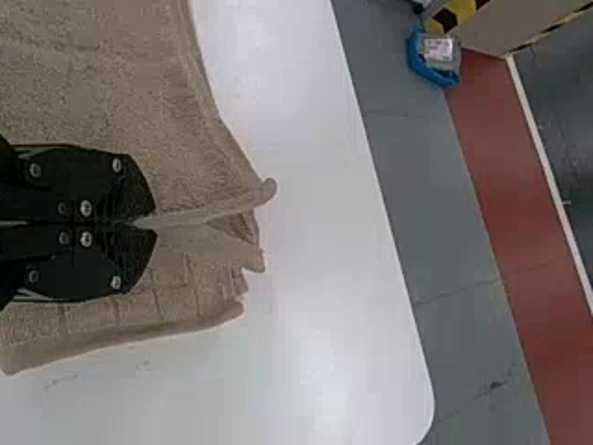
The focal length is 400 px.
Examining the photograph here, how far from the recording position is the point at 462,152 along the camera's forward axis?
2.060 metres

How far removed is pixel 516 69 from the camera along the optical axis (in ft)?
8.923

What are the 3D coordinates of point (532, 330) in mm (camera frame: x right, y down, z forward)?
(1171, 538, 1998)

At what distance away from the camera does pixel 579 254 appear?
249.5 centimetres

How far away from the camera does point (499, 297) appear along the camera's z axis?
1908 mm

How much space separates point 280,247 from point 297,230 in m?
0.025

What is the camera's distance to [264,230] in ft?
1.149

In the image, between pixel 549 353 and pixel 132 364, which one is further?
pixel 549 353

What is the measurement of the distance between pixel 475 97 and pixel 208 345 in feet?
7.937

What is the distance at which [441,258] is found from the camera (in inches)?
68.55

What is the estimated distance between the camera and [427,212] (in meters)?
1.763

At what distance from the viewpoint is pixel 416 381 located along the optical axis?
1.307ft

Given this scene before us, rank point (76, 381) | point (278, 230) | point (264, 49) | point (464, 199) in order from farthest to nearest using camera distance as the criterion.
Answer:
point (464, 199), point (264, 49), point (278, 230), point (76, 381)

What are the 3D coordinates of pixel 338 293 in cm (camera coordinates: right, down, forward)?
(3.9, 6.6, 37.5)

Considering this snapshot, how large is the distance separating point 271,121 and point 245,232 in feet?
0.433

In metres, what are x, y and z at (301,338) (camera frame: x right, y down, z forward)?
(0.004, 0.099, 0.343)

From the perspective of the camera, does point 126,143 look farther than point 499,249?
No

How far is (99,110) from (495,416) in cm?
191.9

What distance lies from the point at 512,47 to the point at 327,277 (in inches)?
108.20

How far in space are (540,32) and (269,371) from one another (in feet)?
9.344

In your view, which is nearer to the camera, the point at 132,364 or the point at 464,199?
the point at 132,364

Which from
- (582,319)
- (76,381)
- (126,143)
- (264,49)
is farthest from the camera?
(582,319)

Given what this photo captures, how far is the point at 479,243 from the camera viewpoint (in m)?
1.927
